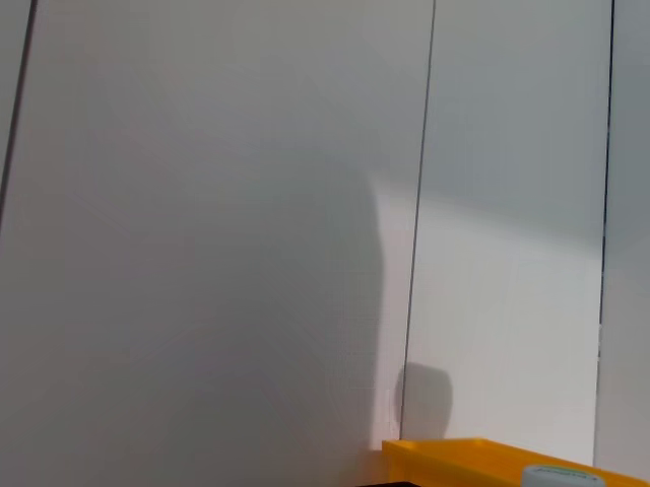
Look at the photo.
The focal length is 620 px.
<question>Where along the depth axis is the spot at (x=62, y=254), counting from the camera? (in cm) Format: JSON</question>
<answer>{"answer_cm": 43.6}</answer>
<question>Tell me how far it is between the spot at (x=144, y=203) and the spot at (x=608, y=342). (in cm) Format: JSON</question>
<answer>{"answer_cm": 69.2}</answer>
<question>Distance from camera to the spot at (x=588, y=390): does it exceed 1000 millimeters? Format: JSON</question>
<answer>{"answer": false}</answer>
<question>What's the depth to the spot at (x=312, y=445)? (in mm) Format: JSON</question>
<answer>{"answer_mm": 561}</answer>
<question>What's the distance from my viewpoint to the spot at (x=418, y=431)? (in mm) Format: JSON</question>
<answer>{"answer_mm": 648}</answer>
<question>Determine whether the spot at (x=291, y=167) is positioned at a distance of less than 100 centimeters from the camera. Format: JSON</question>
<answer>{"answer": true}</answer>
